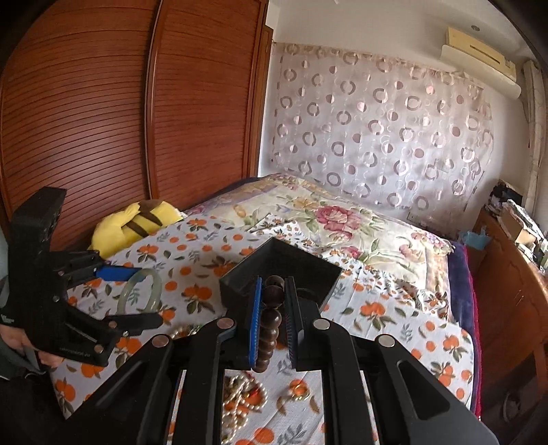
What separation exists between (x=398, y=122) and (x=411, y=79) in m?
0.466

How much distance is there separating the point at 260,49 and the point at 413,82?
1.357 meters

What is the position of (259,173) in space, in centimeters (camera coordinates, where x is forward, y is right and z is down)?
(246.8, -16.6, -68.6)

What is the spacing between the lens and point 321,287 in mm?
312

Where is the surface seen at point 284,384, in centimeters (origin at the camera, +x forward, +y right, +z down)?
(19.7, 1.3, 17.7)

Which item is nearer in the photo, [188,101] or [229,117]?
[188,101]

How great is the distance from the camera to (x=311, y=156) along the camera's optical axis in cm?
207.4

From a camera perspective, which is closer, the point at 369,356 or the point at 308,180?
the point at 369,356

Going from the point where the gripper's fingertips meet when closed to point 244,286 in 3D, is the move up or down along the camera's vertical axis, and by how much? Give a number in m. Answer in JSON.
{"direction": "down", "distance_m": 0.049}

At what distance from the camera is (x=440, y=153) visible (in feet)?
4.440

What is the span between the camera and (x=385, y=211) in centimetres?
189.4

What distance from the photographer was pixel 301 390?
0.625 ft

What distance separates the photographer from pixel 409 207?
1735mm

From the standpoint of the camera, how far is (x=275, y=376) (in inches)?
8.08

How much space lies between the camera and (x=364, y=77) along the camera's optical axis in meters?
1.427

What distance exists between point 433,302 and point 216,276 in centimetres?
75.9

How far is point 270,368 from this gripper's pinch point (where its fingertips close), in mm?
153

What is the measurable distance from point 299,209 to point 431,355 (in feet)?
3.336

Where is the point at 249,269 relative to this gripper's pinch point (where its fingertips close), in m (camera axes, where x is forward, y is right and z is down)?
(0.184, -0.037, 0.022)

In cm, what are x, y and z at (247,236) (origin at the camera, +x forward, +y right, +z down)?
(44.3, -5.4, 1.2)

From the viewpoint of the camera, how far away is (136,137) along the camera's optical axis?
2.282 ft

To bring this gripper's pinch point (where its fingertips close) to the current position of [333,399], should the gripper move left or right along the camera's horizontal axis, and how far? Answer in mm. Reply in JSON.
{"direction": "right", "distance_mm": 16}

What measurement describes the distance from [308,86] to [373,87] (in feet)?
2.133

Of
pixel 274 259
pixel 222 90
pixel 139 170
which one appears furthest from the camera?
pixel 222 90

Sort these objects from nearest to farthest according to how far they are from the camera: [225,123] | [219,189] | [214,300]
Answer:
1. [214,300]
2. [225,123]
3. [219,189]

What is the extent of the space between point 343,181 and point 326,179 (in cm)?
17.9

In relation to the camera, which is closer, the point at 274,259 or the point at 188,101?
the point at 274,259
